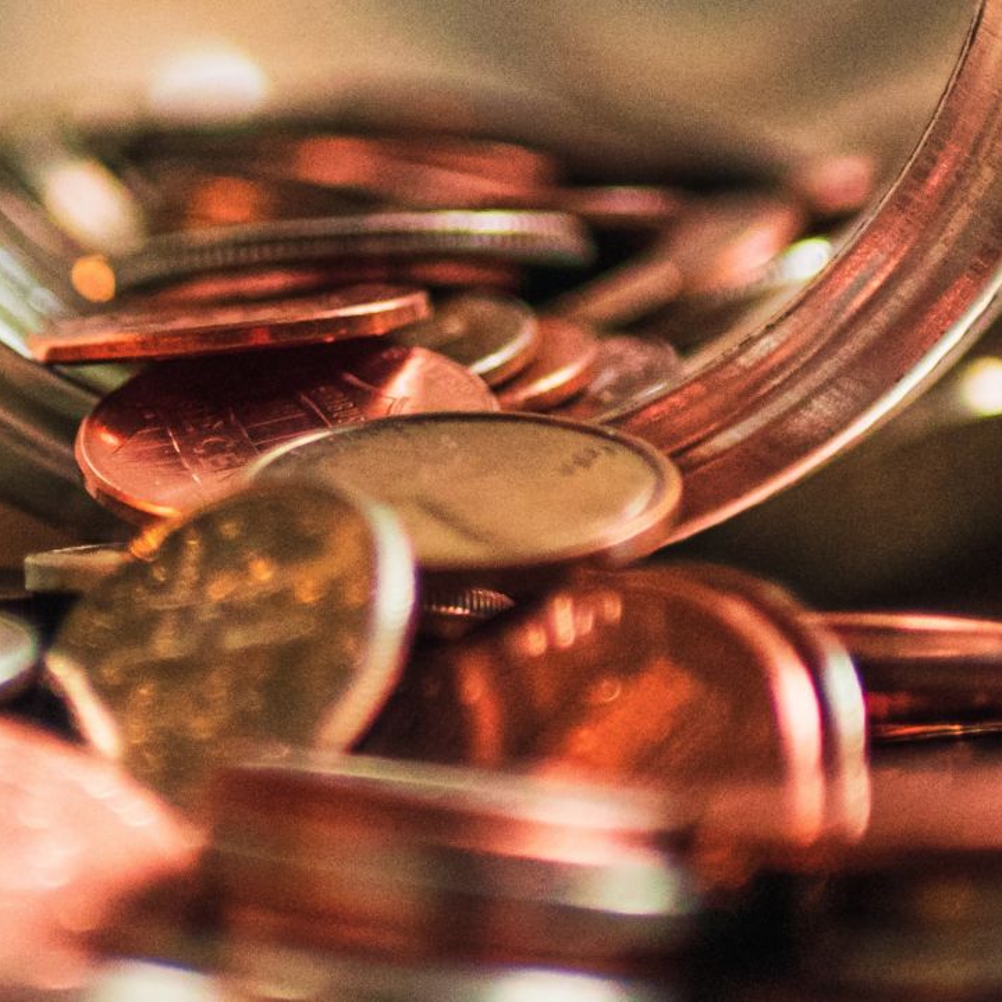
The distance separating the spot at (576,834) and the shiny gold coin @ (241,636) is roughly 2.5 centimetres.
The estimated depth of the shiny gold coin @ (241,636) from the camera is 12.1 centimetres.
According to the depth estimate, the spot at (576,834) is 10.0 centimetres from the camera.
